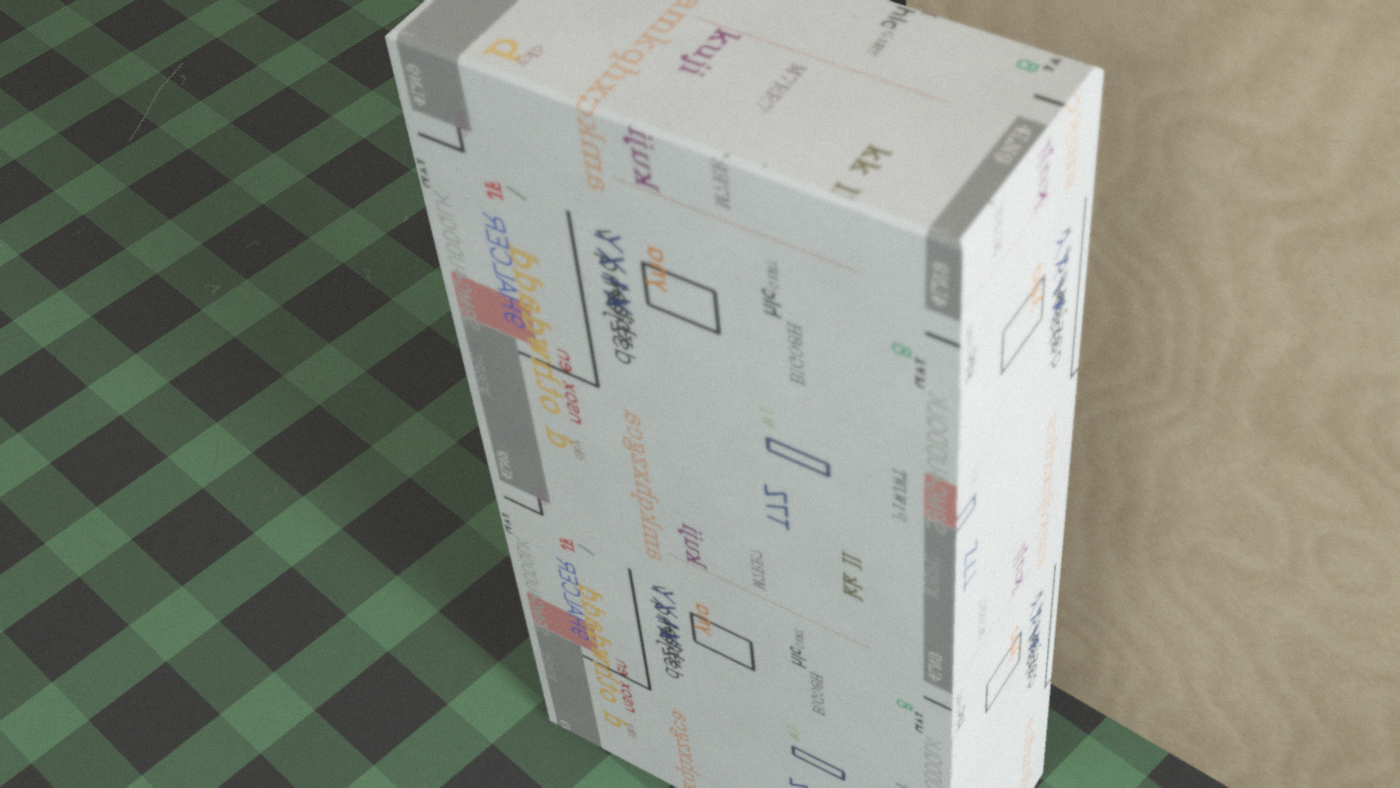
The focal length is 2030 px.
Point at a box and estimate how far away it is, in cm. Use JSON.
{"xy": [768, 369], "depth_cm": 27.1}
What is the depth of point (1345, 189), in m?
0.26
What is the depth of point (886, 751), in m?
0.32
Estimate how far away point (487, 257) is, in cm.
29.1
